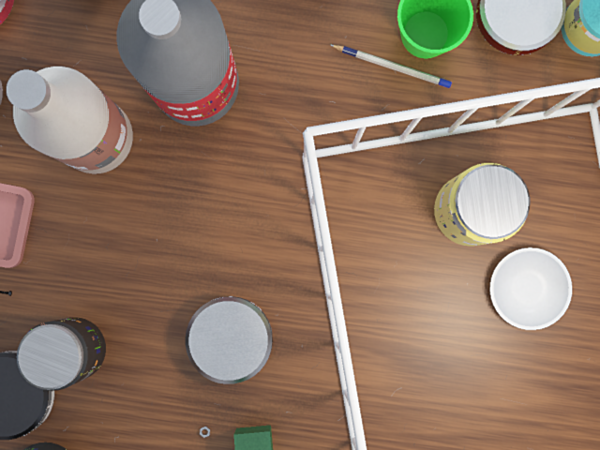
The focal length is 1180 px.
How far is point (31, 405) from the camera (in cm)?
114.2
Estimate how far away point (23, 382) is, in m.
1.143
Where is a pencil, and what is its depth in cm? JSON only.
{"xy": [394, 66], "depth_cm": 118.5}
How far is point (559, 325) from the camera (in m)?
1.181
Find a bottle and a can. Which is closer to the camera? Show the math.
Bottle: pixel (180, 57), depth ≈ 92.4 cm
Can: pixel (229, 339), depth ≈ 114.5 cm
Comparison: 92.4 < 114.5
Answer: bottle
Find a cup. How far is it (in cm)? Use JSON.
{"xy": [433, 25], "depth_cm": 118.9}
